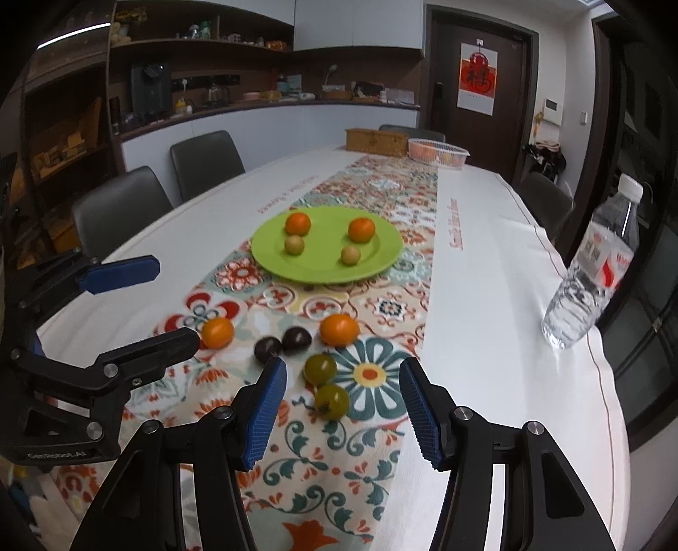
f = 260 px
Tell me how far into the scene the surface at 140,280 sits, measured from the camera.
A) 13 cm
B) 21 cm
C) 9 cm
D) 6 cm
A
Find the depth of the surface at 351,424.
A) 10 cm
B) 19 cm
B
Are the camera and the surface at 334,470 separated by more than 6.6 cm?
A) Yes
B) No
A
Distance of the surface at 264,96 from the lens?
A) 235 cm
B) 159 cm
B
